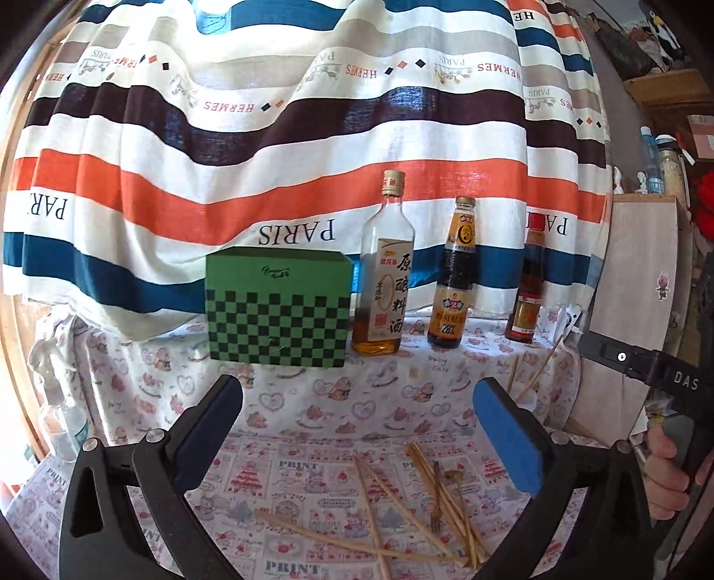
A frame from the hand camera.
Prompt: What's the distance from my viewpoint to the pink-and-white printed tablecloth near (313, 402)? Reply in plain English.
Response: I'd say 35.8 centimeters.

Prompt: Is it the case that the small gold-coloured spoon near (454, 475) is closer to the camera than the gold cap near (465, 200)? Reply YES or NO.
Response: YES

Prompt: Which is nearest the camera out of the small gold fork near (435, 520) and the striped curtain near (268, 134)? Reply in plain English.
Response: The small gold fork.

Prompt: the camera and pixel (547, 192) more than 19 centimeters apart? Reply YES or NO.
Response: YES

